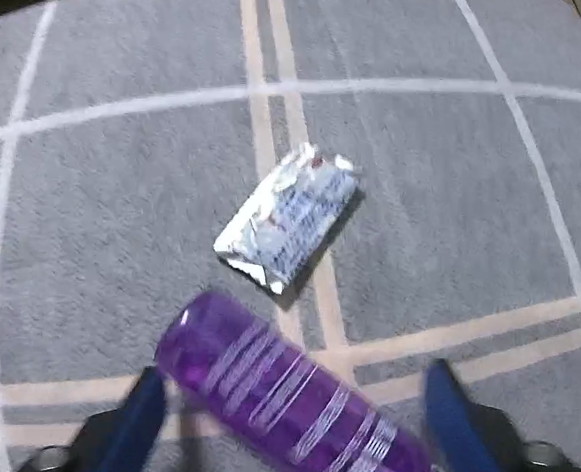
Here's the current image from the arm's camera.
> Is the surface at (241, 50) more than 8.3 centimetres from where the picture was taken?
yes
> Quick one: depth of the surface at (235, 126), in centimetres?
Around 17.5 centimetres.
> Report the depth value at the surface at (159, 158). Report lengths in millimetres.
Approximately 167 millimetres.
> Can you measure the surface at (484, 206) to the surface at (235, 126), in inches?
They're about 4.4 inches apart.
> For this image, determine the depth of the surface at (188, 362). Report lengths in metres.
Looks like 0.114 metres.
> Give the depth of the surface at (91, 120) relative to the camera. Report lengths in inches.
The surface at (91, 120) sits about 6.7 inches away.
